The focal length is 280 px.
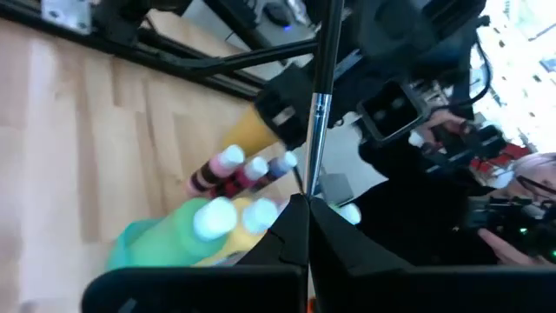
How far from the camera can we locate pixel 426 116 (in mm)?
243

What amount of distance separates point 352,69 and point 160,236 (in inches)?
8.18

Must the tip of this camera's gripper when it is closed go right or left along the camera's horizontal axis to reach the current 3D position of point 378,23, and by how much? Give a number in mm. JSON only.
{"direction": "right", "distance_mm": 59}

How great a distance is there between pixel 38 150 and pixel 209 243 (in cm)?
22.6

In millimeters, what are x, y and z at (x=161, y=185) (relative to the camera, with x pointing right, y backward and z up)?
(-160, -376, -35)

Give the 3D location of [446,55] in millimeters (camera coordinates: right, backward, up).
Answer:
(154, -260, 97)

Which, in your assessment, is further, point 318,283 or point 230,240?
point 230,240

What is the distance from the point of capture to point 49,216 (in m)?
0.273

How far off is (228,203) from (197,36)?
0.506 m

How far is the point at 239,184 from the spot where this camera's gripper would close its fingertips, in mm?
300

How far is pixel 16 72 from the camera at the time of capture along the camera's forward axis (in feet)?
1.028

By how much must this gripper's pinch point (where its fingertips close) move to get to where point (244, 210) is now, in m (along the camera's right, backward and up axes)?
(-0.043, -0.149, -0.028)

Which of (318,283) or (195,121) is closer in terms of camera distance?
(318,283)

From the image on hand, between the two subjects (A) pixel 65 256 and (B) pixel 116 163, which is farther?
(B) pixel 116 163

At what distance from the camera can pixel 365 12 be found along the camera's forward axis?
0.194m

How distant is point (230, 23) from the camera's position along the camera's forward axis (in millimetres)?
666

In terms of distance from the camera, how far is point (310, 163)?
10.1cm

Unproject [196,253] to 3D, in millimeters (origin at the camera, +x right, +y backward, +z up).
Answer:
(-64, -213, -71)

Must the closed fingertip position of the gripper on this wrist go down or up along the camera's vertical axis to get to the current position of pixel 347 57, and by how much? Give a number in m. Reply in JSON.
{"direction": "up", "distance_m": 0.100}

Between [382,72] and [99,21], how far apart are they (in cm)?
39.0

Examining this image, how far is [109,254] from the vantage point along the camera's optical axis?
293mm

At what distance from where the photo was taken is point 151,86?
1.468 feet

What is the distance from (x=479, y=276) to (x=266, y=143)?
1.431ft

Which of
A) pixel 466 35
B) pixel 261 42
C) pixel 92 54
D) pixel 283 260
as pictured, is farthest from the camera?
pixel 261 42

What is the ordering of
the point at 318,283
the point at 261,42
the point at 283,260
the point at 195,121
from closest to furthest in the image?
the point at 283,260 → the point at 318,283 → the point at 195,121 → the point at 261,42

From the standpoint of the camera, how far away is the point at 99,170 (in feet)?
1.075

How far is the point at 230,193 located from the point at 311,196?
324 millimetres
